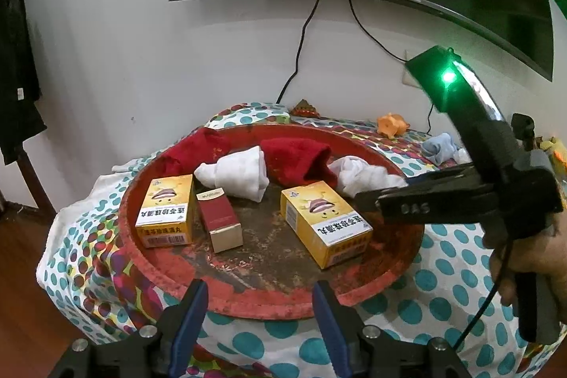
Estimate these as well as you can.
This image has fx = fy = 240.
1. What's the depth to the rolled white sock? A rough figure will do.
10 inches
2. Quick check: the slimmer maroon box wider than 0.66 inches? Write 1 for yes and 0 for no.
1
3. the depth at the slimmer maroon box? A rough figure will do.
8 inches
